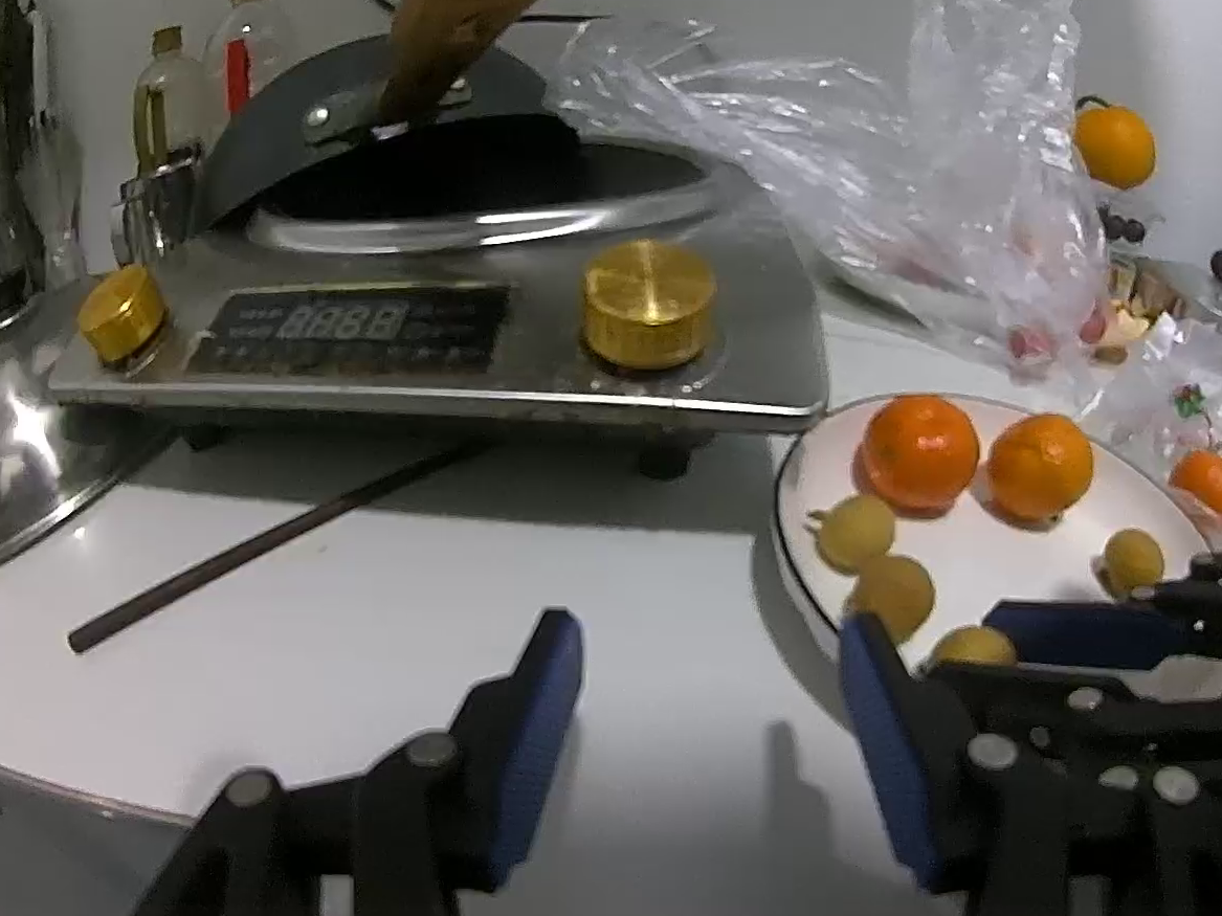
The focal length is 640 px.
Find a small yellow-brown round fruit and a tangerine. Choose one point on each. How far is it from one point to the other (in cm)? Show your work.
Small yellow-brown round fruit: at (892, 587), depth ≈ 17.6 cm
Tangerine: at (920, 450), depth ≈ 21.7 cm
Difference across the image ≈ 4.6 cm
Depth difference = 21.7 − 17.6 = 4.1 cm
Total distance = √(difference across the image² + depth difference²) = √(4.6² + 4.1²) = 6.2 cm
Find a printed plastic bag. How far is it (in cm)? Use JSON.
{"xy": [950, 200], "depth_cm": 34.2}
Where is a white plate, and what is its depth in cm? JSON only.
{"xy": [979, 559], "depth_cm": 22.0}
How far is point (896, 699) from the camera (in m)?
0.091
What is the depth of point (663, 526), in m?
0.233
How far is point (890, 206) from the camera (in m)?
0.377
